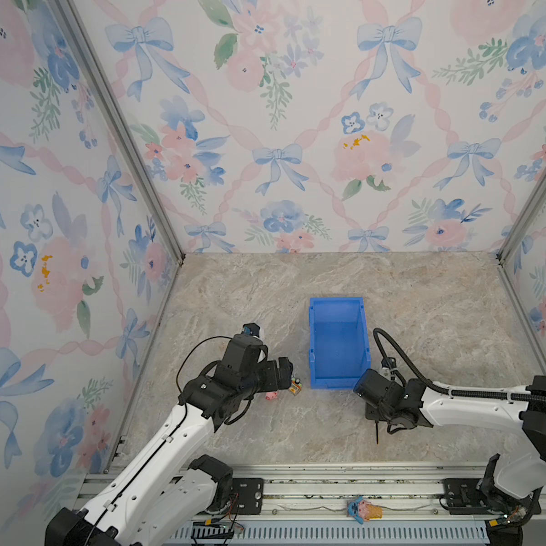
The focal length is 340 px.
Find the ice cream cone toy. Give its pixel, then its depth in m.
(361, 510), 0.713 m
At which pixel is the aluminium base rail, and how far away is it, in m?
(376, 503), 0.748 m
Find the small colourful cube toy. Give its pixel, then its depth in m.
(295, 387), 0.893 m
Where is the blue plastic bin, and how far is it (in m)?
(339, 350), 0.996 m
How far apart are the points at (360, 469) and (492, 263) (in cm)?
84.8
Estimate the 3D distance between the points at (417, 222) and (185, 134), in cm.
75.6
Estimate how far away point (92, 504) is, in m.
0.42
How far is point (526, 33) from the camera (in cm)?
74.9
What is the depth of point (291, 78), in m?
0.83
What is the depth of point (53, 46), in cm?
69.0
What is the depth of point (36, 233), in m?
0.62
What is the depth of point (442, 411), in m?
0.57
